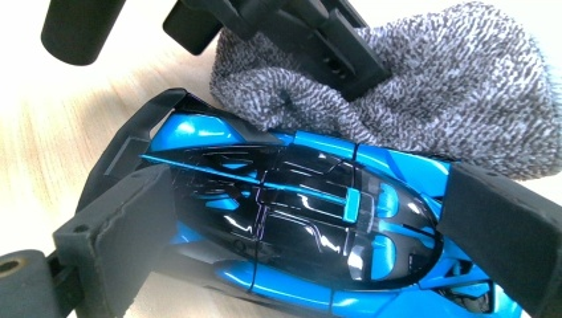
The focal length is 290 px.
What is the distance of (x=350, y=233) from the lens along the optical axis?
9.1cm

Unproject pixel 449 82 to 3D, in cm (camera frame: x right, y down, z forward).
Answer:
(6.6, -2.9, 11.1)

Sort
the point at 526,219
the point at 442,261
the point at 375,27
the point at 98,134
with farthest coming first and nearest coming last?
1. the point at 98,134
2. the point at 375,27
3. the point at 442,261
4. the point at 526,219

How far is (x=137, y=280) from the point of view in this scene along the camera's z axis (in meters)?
0.066

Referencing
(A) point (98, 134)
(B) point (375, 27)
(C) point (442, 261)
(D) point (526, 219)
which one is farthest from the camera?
(A) point (98, 134)

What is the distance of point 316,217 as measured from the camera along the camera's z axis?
94mm

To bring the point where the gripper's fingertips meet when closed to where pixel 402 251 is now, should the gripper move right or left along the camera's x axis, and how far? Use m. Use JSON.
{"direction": "right", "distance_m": 0.029}

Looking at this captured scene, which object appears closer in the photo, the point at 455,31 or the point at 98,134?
the point at 455,31

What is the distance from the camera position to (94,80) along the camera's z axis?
0.173m

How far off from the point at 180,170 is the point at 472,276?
0.100 m

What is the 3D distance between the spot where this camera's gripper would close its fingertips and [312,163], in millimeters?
9

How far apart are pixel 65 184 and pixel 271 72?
111mm

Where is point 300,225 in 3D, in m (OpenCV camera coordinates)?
(0.006, 0.022, 0.093)

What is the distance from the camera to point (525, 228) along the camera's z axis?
0.059 metres

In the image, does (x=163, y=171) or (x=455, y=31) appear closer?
(x=163, y=171)

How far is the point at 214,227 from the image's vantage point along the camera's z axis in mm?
97

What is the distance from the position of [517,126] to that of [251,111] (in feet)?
0.326

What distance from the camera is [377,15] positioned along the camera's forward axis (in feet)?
0.646

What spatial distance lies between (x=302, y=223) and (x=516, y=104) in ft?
0.292

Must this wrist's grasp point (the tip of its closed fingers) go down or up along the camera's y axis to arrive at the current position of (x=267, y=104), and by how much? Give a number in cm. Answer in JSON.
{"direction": "up", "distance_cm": 2.8}

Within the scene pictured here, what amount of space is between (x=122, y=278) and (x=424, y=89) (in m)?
0.118

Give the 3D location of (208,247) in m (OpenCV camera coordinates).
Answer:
(-0.024, 0.030, 0.098)

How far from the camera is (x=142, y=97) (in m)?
0.164

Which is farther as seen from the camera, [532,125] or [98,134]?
[98,134]

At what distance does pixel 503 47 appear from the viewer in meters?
0.104

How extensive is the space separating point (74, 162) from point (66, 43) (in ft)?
0.184

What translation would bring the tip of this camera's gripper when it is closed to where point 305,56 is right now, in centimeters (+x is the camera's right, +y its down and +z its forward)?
(0.1, -4.7, 0.2)
